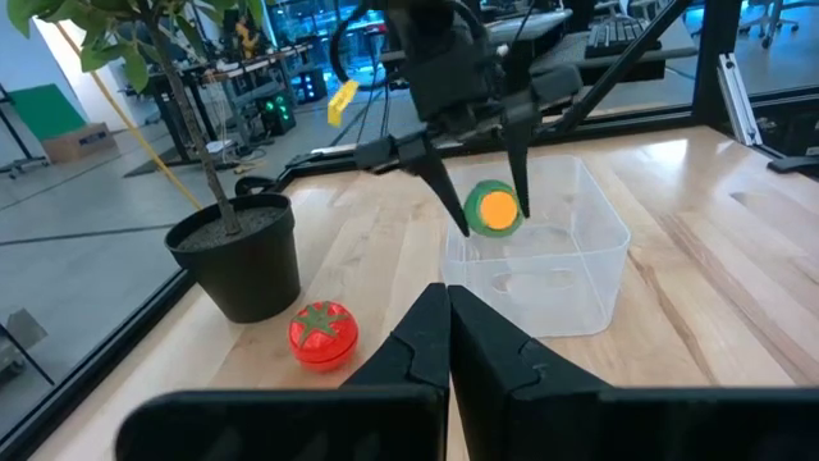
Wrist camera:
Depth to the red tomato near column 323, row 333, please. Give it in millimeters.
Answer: Approximately 320 mm.
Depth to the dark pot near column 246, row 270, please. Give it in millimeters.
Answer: Approximately 374 mm.
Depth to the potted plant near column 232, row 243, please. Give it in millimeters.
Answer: Approximately 355 mm.
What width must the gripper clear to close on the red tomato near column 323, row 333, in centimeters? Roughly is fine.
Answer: Approximately 5 cm.
